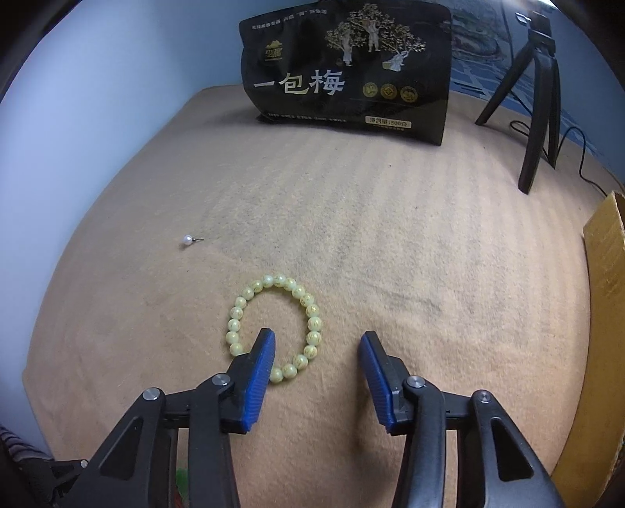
The depth of the spot at (x=281, y=129) is 24.5 cm.
Between the spot at (x=502, y=222) and the spot at (x=415, y=344), the more distant from the lens is the spot at (x=502, y=222).
Straight-line distance, the spot at (x=496, y=337) to the spot at (x=166, y=113): 61.8 cm.
The distance from the camera to the spot at (x=361, y=369) is 11.4 cm.
Measured from the camera, the spot at (x=496, y=337) is 10.6 cm away.
Along the camera's viewing axis, the spot at (x=373, y=328) is 12.3 cm out.
